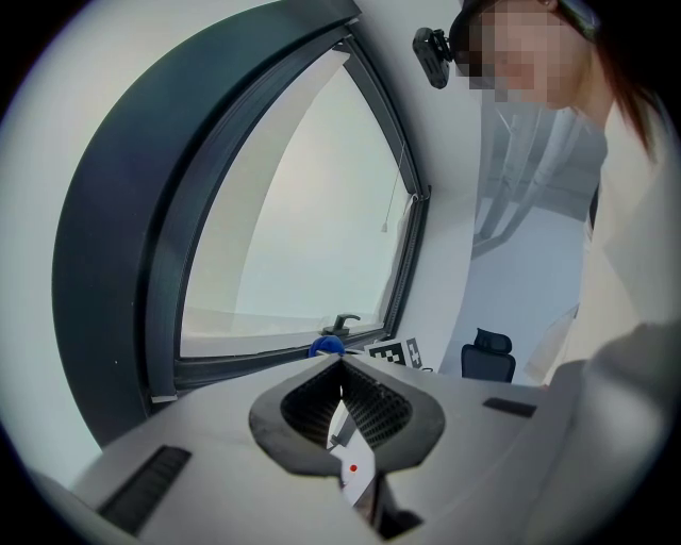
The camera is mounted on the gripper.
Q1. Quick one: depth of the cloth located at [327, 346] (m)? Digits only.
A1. 0.31

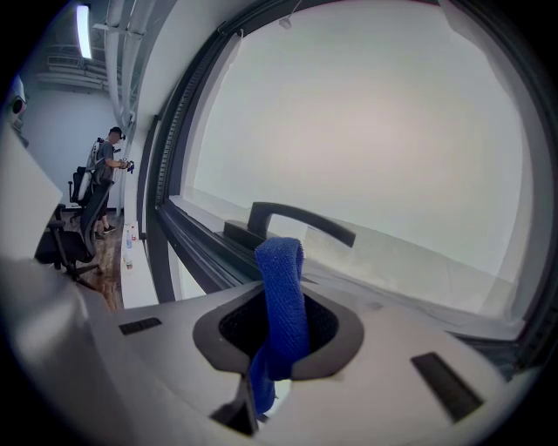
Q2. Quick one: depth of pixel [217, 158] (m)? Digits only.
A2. 0.27

